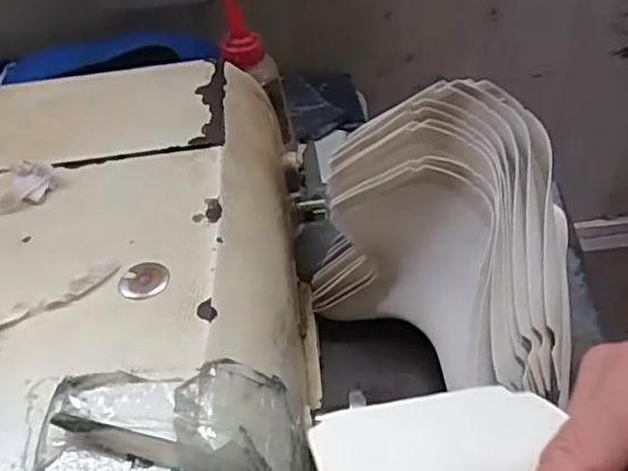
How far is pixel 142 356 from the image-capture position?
0.944 ft

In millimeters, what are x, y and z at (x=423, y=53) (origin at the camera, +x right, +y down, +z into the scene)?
(115, -189, 678)

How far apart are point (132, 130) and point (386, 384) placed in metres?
0.235

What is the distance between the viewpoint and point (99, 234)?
0.351 meters

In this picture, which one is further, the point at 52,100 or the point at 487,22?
the point at 487,22

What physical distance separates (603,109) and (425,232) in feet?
1.559

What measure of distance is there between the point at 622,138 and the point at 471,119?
50.1cm

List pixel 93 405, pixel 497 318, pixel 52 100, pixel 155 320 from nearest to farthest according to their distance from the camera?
pixel 93 405 → pixel 155 320 → pixel 497 318 → pixel 52 100

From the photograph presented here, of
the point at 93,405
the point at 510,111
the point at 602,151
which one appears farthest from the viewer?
the point at 602,151

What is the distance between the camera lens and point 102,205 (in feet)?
1.212

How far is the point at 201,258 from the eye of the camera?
330 millimetres

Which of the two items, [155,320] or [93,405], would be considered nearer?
[93,405]

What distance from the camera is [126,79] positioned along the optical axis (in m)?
0.470

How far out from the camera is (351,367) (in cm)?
44.1

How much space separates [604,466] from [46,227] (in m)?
0.297

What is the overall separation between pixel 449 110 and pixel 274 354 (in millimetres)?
185

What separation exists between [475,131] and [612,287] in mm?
682

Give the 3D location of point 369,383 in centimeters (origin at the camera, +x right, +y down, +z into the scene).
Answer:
(3.8, 10.0, 43.1)

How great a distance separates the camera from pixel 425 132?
1.260 feet

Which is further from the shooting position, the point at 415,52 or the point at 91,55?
the point at 415,52

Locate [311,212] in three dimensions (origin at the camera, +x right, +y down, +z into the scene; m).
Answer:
(-0.001, -0.016, 0.457)

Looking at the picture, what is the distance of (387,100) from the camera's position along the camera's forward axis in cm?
72.2

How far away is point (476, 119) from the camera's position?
0.392 m
